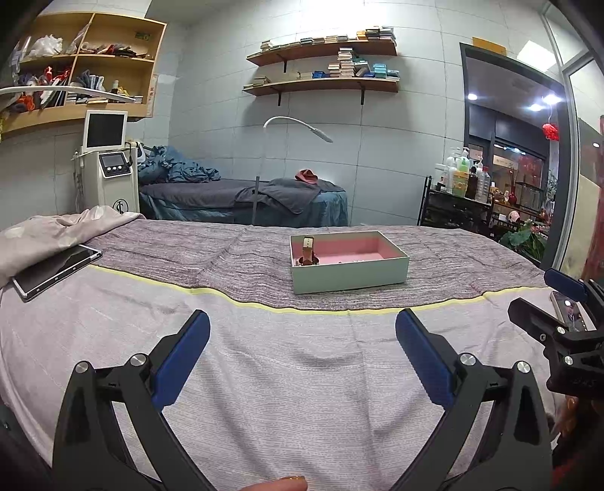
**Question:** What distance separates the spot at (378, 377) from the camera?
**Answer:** approximately 19.4 centimetres

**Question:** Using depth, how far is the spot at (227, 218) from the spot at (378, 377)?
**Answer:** approximately 115.6 centimetres

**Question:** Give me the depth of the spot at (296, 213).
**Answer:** approximately 108.5 centimetres

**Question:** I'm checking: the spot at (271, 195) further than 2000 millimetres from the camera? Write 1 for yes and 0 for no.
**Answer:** 0

